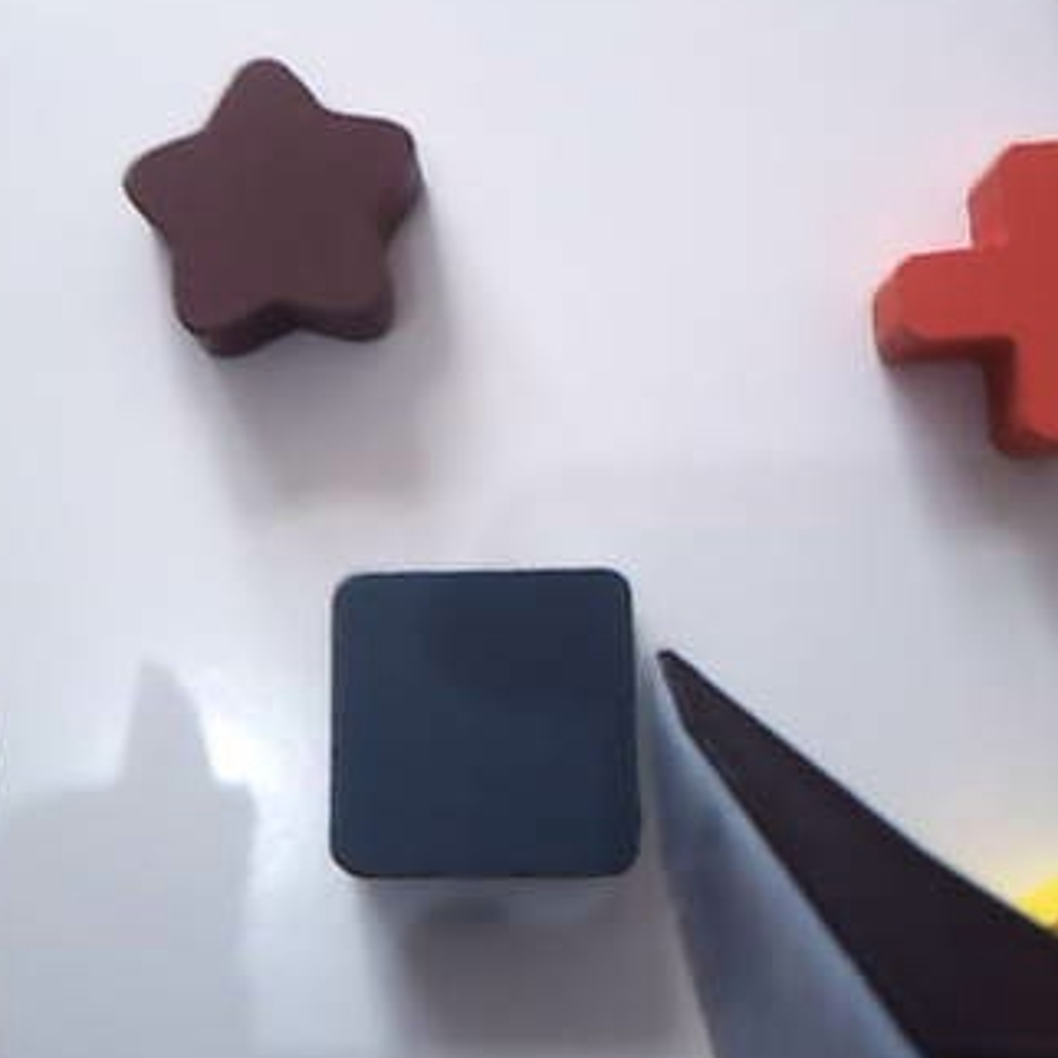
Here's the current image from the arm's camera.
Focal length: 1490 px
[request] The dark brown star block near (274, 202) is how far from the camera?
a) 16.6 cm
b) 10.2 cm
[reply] a
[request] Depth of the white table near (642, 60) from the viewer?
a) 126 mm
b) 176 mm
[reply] b
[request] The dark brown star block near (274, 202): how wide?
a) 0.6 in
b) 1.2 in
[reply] b
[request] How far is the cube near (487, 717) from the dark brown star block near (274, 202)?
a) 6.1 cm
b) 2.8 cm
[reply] a
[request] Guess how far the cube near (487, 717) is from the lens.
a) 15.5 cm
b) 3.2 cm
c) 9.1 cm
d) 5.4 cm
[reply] a
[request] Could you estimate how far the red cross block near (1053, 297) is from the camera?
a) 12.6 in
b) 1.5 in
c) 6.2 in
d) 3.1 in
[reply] c
